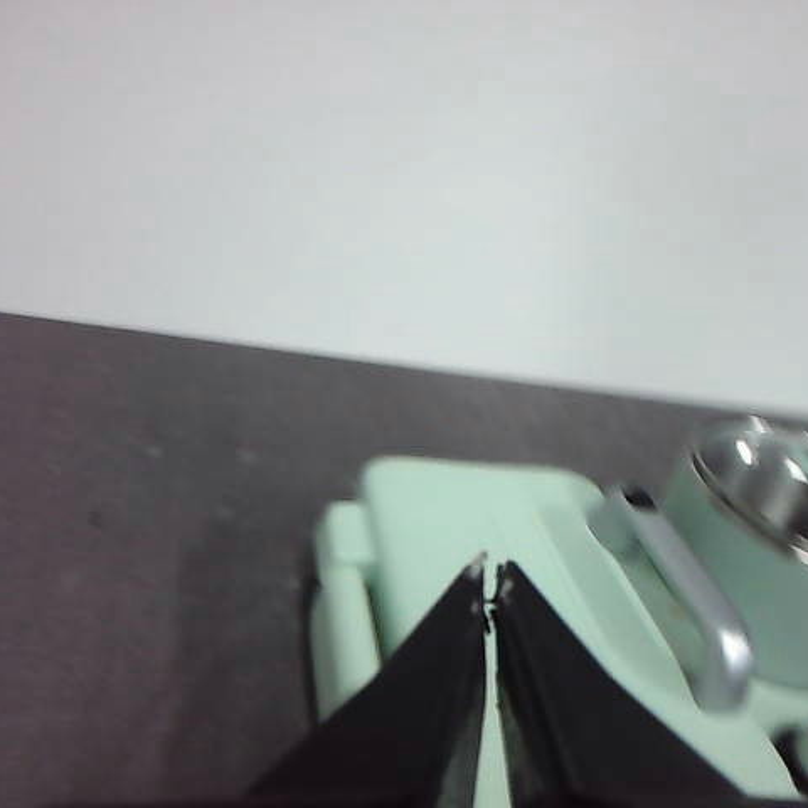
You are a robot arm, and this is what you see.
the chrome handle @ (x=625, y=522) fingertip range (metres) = 0.317
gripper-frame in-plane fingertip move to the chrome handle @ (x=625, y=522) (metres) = right: 0.074 / down: 0.141
